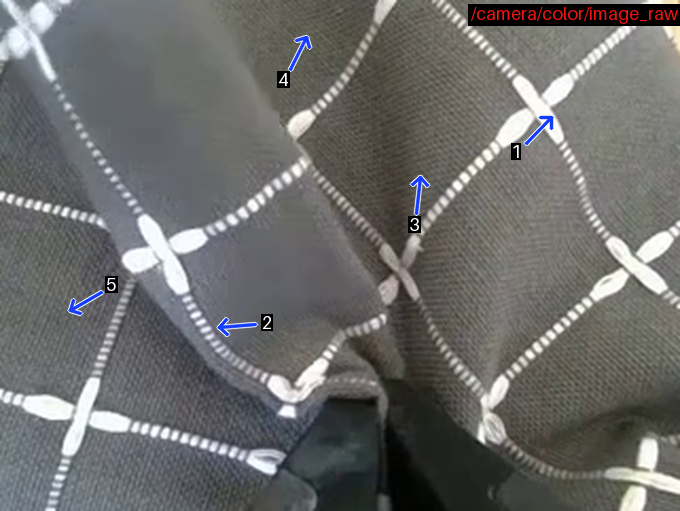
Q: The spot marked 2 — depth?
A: roughly 4.1 in
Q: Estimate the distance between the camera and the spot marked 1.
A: roughly 4.6 in
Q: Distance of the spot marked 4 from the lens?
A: roughly 4.7 in
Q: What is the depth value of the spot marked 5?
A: roughly 4.1 in
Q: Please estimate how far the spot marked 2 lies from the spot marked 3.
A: roughly 1.6 in
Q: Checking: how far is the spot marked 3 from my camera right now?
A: roughly 4.4 in
